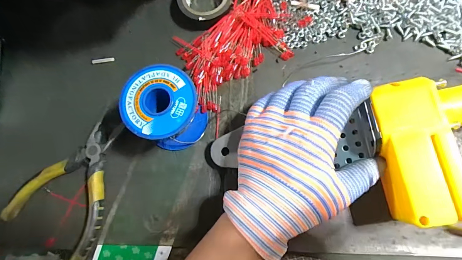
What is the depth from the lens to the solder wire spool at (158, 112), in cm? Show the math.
Edge pixels: (119, 114), (207, 114)
Actual span parallel to the image plane ~ 8.0 cm
Apparent span = 207 - 119 = 88 px
Focal length ~ 270 px
Distance = focal length * actual span / apparent span = 270 * 8.0 / 88 = 24.5 cm
